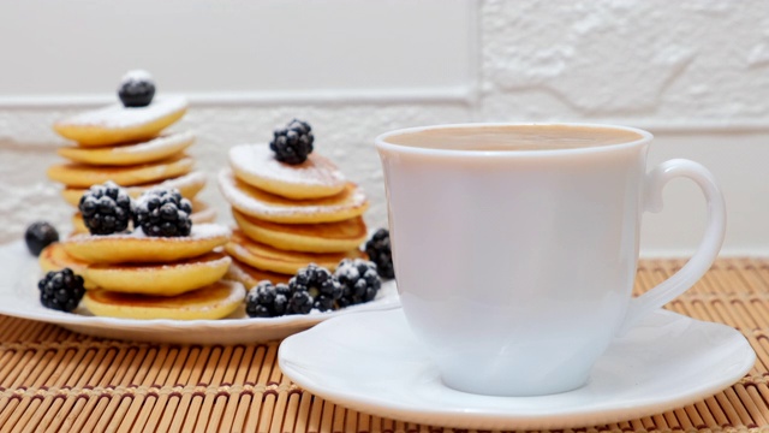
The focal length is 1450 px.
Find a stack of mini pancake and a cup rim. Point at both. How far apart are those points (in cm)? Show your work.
Stack of mini pancake: pixel (150, 274), depth ≈ 56.5 cm
Cup rim: pixel (508, 153), depth ≈ 45.0 cm
Gap in the image plane ≈ 13.6 cm
Depth gap = 56.5 - 45.0 = 11.5 cm
Total distance = sqrt(gap in the image plane^2 + depth gap^2) = sqrt(13.6^2 + 11.5^2) = 17.8 cm
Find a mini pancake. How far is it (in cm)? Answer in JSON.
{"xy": [142, 272], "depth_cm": 56.5}
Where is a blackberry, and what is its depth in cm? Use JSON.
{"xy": [164, 213], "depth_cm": 56.8}
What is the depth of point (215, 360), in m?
0.545
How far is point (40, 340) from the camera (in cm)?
58.1
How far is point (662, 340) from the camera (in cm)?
50.5
